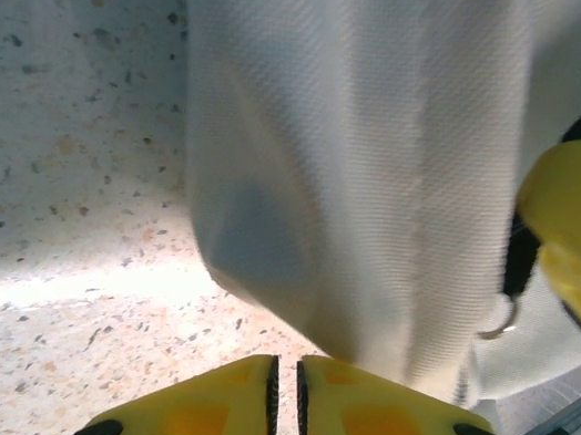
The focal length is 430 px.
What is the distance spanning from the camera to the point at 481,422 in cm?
6.4

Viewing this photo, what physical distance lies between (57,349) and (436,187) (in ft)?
0.342

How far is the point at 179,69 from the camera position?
0.107 m

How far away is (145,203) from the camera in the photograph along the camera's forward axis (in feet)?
0.374

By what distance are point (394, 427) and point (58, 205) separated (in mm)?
87

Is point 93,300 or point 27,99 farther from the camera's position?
point 93,300

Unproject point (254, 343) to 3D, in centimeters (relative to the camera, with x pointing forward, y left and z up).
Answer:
(15.7, 1.3, -4.6)

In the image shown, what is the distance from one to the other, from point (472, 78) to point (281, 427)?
16.2cm

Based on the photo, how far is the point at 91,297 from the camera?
0.114 meters

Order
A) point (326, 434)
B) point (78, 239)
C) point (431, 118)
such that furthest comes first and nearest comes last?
1. point (78, 239)
2. point (431, 118)
3. point (326, 434)

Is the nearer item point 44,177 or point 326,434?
point 326,434

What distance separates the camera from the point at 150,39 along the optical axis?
100 mm

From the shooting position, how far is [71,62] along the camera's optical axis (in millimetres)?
93

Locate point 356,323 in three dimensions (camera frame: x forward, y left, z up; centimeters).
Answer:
(9.4, -1.4, -2.3)

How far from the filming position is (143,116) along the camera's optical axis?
0.347ft

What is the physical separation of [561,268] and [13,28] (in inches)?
4.59

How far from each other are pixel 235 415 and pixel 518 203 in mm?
65

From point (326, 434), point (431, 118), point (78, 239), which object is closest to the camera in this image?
point (326, 434)

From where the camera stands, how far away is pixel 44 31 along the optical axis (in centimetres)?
8.8

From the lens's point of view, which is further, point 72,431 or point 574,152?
point 72,431

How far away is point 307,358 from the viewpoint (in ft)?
0.285

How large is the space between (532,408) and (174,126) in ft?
1.554

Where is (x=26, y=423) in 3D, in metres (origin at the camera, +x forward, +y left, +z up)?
(0.116, 0.073, -0.057)
